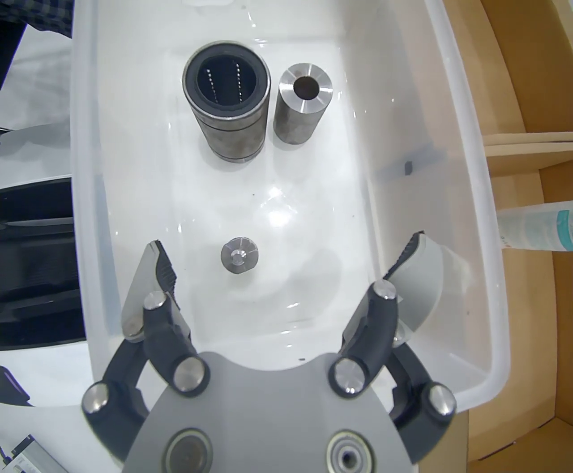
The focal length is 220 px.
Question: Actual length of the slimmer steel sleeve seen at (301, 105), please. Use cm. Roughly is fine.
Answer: 6 cm

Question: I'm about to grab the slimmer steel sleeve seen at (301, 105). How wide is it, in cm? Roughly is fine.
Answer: 4 cm

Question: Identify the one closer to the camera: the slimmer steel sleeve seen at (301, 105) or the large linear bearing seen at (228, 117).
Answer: The large linear bearing

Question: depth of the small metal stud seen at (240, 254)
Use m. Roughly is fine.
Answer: 0.14 m

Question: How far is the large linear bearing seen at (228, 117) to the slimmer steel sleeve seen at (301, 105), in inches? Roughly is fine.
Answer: 2 in

